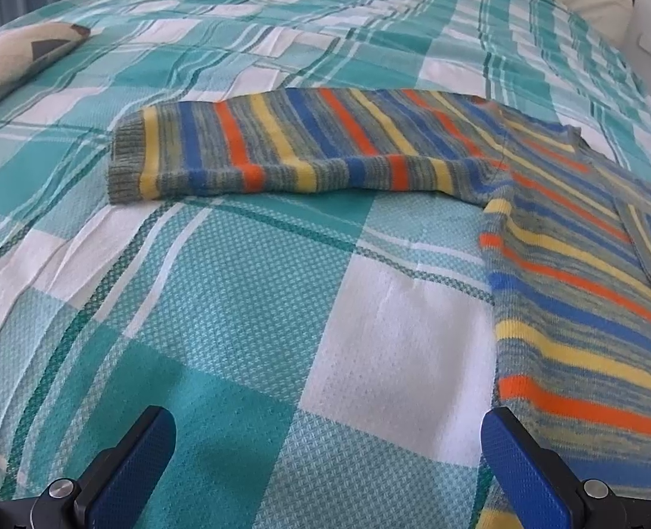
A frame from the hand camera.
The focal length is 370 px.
The scene depth at point x=235, y=211 is 17.7 cm.
The scene depth at point x=477, y=470 is 11.1 cm.
The scene depth at point x=162, y=505 is 9.4 cm.
